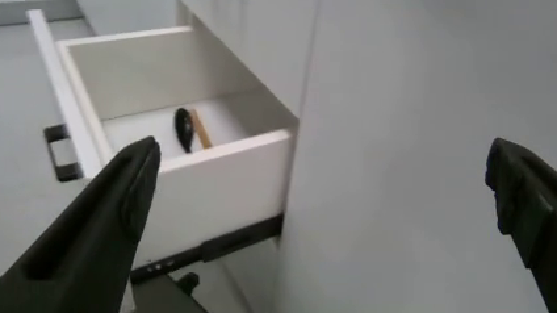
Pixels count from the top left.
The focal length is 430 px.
Q1. Is the open drawer at pixel <226, 176> out past 95 centimeters from the camera? Return a boolean.
A1. false

Q2. What is the distance between the camera and the spot at <397, 250>?
A2. 36.2 centimeters

Q3. Report the depth value at the spot at <160, 116>.
A3. 71.8 centimeters

Q4. How much farther from the camera is the spot at <375, 268> than the spot at <431, 282>?
A4. 6.7 centimeters

Q5. Tell me how far into the scene the spot at <16, 141> sits, measured from the camera.
A5. 124.1 centimeters

Q6. Please give distance of the open drawer at pixel <226, 176> from the spot at <375, 268>.
A6. 18.5 centimeters

Q7. Check whether the distance from the camera to the spot at <281, 166> exceeds 100 centimeters. Return a boolean.
A7. false

